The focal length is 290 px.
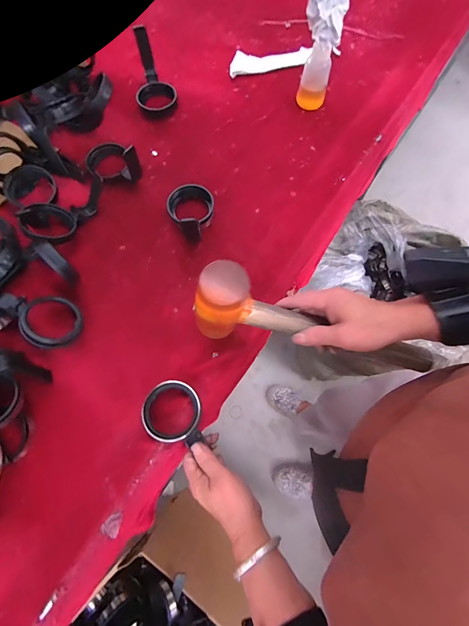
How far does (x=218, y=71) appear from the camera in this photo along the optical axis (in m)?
0.574

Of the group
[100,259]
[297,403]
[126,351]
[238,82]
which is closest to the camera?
[126,351]

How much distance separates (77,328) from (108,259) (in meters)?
0.113

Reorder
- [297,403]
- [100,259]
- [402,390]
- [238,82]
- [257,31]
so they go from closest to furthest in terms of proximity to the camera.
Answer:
[402,390] < [100,259] < [238,82] < [257,31] < [297,403]

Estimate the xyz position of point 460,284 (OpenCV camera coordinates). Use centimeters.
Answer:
(20.2, -2.5, 26.1)

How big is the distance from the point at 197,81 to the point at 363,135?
0.332m

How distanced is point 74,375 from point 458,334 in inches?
17.37

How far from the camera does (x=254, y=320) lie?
32.3 centimetres

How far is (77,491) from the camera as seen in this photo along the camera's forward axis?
0.354m

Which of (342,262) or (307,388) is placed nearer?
(342,262)

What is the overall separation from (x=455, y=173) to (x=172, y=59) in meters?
1.598

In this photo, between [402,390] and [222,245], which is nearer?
[402,390]

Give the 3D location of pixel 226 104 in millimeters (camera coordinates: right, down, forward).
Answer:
(-16, -391, 546)

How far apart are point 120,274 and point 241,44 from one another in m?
0.563

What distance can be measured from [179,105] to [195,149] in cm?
11.3

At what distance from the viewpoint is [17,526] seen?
0.346 meters

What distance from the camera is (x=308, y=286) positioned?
0.806m

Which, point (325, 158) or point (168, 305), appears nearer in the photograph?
point (168, 305)

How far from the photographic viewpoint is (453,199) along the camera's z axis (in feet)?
4.734

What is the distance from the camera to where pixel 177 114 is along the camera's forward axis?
0.541 metres

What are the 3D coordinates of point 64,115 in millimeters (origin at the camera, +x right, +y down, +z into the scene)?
(-276, -320, 471)

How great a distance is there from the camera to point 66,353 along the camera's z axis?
0.399 meters

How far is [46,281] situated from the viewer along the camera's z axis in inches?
17.29
